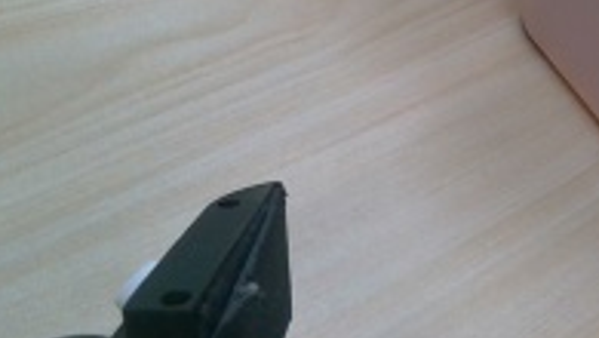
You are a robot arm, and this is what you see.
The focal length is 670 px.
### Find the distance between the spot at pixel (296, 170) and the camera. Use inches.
7.5 inches

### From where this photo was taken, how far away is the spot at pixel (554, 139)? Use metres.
0.210 metres

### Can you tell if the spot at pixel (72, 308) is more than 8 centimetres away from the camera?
yes

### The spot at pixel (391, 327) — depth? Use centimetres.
17.2 centimetres

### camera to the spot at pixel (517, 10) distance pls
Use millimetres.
236 millimetres

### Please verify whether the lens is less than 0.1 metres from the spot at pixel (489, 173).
no

